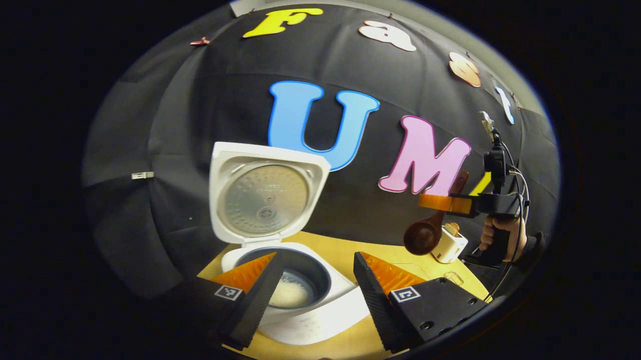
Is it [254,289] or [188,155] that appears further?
[188,155]

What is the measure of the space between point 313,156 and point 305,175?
0.049 m

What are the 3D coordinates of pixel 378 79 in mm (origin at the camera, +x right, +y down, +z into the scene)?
(182, -372, 373)

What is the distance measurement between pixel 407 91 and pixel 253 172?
0.524 metres

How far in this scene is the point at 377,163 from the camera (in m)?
0.496

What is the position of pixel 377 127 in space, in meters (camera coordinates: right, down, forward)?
(0.175, -0.201, 0.441)

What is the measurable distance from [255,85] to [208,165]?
384 millimetres

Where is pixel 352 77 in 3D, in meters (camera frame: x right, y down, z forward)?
(0.098, -0.373, 0.378)

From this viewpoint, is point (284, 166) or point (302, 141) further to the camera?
point (302, 141)

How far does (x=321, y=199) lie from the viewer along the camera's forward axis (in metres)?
0.581

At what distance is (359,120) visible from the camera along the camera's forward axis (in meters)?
0.436

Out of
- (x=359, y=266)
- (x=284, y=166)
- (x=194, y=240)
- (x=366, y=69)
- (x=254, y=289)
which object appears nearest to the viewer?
(x=254, y=289)

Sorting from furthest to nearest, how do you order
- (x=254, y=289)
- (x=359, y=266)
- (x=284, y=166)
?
(x=284, y=166) → (x=359, y=266) → (x=254, y=289)

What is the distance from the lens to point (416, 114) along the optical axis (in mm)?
405

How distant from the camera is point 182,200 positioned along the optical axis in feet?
1.590

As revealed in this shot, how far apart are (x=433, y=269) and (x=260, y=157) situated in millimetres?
849

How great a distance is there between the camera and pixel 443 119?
1.297 feet

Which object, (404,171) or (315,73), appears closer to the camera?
(315,73)

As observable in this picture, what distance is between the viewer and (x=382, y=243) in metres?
0.709

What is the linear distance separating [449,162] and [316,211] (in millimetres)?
570

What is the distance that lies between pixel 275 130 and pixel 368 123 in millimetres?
287

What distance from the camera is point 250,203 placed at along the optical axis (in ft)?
0.941

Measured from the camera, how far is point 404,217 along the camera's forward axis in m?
0.601
